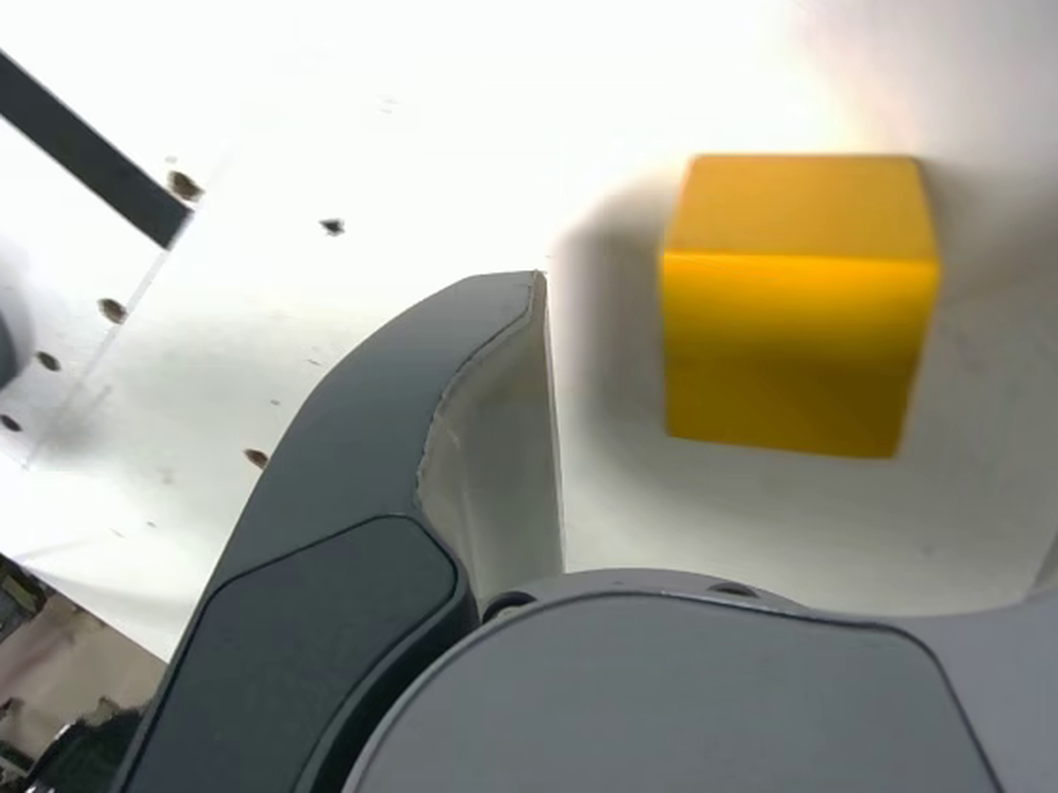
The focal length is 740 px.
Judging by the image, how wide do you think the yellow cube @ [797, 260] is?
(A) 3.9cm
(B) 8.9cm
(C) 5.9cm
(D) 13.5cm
(A) 3.9cm

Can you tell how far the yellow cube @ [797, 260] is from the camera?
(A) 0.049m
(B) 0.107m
(B) 0.107m

